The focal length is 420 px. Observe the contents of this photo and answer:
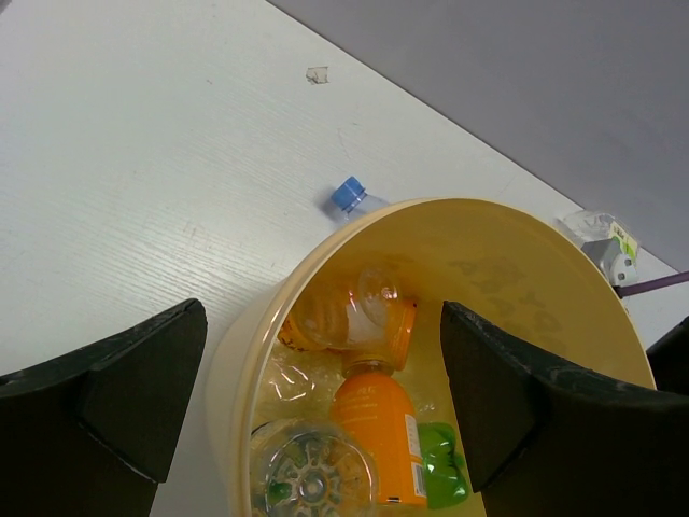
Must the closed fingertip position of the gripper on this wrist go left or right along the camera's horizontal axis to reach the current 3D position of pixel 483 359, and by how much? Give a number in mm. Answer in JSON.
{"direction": "right", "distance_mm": 42}

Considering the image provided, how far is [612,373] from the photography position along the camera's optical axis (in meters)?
0.26

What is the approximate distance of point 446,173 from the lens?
528 mm

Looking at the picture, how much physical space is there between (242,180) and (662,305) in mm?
673

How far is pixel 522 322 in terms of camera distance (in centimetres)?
30.4

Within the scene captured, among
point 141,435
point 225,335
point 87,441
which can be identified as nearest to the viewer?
point 87,441

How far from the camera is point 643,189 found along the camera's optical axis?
1.813 feet

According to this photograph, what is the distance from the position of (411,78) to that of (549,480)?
507 mm

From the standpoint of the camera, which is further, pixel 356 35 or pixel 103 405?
pixel 356 35

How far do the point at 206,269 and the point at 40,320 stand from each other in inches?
5.28

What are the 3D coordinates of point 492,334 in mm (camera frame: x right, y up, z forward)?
(40, -19, 109)

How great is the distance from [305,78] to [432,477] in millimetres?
411

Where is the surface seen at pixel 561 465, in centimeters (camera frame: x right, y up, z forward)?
(3.8, -3.4, 7.0)

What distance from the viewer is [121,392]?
91 mm

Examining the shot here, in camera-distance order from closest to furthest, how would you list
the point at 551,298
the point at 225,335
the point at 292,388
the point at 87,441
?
the point at 87,441 → the point at 551,298 → the point at 292,388 → the point at 225,335

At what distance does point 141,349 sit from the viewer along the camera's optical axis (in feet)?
0.33

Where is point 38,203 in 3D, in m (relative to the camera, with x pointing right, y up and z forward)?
(-0.246, 0.049, 0.345)

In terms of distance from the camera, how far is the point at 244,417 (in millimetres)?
153

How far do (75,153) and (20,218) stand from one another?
2.76 inches

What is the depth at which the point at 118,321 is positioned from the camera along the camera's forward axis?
35.3cm

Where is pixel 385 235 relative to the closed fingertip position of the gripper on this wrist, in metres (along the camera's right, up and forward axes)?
(0.036, 0.033, 0.111)

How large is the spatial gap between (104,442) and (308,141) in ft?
1.34

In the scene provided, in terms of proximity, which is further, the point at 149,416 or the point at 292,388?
the point at 292,388

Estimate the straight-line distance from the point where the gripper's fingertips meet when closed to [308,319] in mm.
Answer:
142

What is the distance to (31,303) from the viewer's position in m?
0.33

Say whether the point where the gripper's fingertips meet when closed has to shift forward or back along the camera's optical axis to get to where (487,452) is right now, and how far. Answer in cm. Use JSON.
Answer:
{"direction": "back", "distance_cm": 4.6}

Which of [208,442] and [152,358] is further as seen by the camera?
[208,442]
